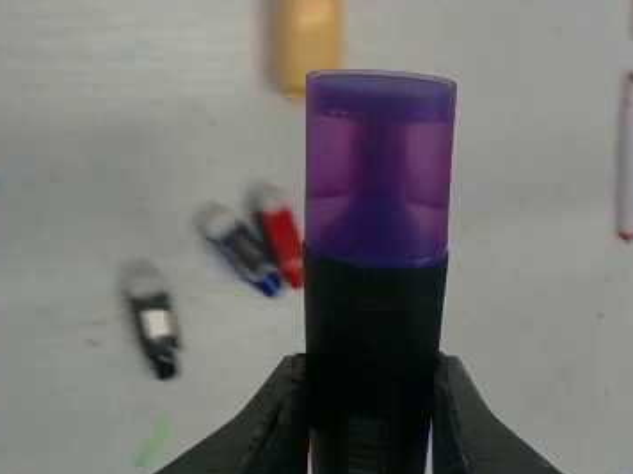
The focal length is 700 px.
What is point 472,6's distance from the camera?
0.971 ft

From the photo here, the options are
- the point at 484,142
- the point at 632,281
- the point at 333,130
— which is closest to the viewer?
the point at 333,130

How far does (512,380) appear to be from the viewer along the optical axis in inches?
13.55

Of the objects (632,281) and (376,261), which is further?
(632,281)

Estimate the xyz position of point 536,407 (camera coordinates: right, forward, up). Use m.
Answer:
(0.116, 0.354, -0.091)

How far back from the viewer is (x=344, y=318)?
0.128 meters

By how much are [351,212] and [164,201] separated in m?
0.151

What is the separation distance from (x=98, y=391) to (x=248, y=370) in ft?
0.183

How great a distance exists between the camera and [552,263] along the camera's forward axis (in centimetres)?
34.1

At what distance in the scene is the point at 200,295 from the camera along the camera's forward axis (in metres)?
0.273

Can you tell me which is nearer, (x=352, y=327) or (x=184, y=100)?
(x=352, y=327)

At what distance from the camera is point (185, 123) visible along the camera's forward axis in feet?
0.849

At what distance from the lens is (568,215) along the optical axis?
33.9 cm

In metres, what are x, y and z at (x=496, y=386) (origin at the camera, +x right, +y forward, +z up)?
(0.091, 0.341, -0.076)

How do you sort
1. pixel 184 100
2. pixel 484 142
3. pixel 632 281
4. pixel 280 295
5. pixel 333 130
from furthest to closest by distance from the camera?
pixel 632 281
pixel 484 142
pixel 280 295
pixel 184 100
pixel 333 130

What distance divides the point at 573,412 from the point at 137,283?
24.4 centimetres

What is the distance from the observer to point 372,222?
12.2 cm

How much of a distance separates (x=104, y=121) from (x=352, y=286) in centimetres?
15.3

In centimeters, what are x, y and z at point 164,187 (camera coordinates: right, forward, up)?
(-5.4, 26.0, 1.8)

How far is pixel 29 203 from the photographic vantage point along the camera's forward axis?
0.245 m

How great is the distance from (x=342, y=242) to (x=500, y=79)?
21.2 cm

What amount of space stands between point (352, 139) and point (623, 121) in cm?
27.3

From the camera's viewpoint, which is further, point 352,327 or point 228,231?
point 228,231
